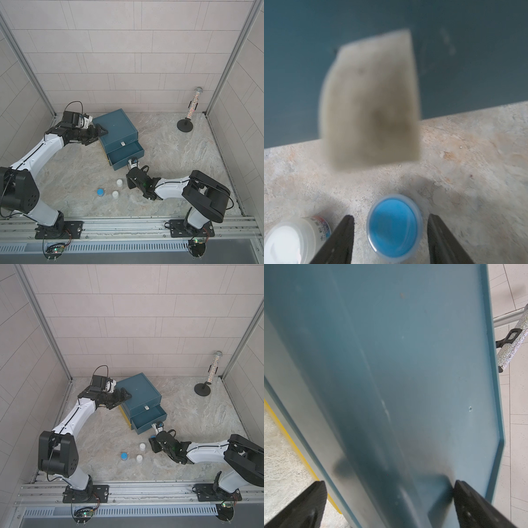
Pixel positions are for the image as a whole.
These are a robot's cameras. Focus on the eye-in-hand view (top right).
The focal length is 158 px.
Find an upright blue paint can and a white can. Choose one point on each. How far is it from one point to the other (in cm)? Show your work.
Upright blue paint can: at (394, 228), depth ≈ 8.9 cm
White can: at (287, 243), depth ≈ 10.1 cm
Gap across the image ≈ 7.1 cm
Depth gap = 10.1 - 8.9 = 1.2 cm
Total distance = sqrt(gap across the image^2 + depth gap^2) = sqrt(7.1^2 + 1.2^2) = 7.2 cm
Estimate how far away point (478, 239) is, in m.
0.108
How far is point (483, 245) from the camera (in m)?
0.106
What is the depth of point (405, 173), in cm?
13.2
